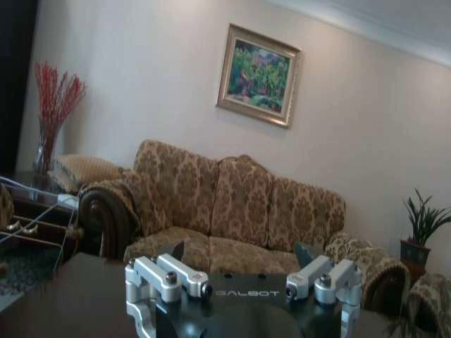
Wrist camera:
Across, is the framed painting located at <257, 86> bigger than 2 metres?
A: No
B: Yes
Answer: A
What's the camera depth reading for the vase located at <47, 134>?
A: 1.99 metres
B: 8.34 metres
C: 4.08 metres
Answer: A
